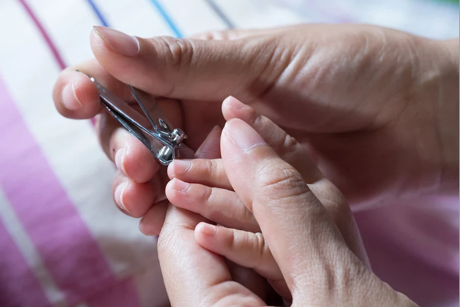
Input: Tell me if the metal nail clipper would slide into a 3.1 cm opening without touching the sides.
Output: yep
